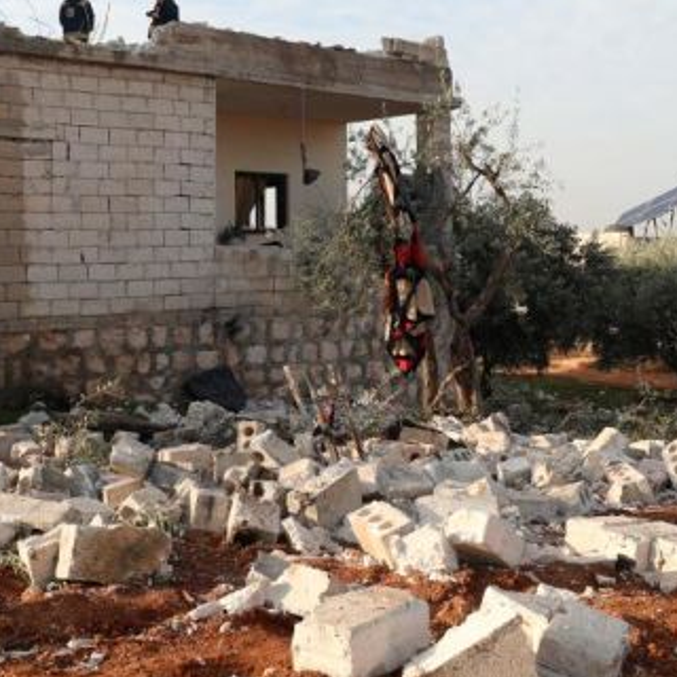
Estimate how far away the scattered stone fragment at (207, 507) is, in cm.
627.0
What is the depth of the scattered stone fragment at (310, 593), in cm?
455.5
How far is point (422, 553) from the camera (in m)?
5.273
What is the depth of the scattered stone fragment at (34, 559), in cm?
508.6
